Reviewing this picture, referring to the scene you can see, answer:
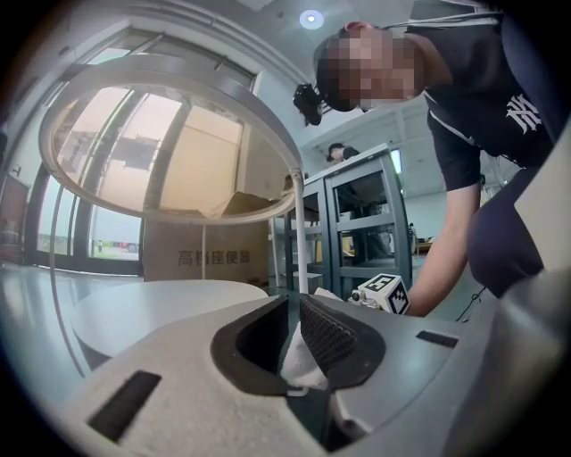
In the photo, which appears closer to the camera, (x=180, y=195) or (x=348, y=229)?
(x=348, y=229)

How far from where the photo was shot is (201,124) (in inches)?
61.66

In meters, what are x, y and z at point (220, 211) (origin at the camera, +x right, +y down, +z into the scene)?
(-0.432, -0.098, 0.792)

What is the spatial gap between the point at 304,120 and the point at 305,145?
1.161m

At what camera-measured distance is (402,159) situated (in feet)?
9.343

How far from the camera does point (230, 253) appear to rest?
0.732m

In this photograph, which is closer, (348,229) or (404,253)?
(404,253)

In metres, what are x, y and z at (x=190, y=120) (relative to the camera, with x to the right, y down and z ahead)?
(-1.495, -1.628, 1.433)

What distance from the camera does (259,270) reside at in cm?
86.7

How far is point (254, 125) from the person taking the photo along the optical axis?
0.111m

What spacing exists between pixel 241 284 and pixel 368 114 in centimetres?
291.4

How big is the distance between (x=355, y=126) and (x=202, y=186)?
9.149ft

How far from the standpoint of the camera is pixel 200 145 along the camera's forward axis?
61.74 inches

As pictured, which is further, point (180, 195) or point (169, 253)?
point (180, 195)

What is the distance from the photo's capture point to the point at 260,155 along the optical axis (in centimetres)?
192.8

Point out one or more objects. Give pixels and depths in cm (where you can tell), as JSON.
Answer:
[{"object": "dark metal rack", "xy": [357, 227], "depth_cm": 66.0}, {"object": "white interlocked-letter emblem", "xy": [522, 111]}, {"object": "slim white table leg", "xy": [302, 250], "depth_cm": 20.4}, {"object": "cardboard box", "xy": [183, 258], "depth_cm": 54.1}]

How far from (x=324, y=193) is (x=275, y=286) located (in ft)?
2.718

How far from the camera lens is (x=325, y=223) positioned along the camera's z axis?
79.3 centimetres
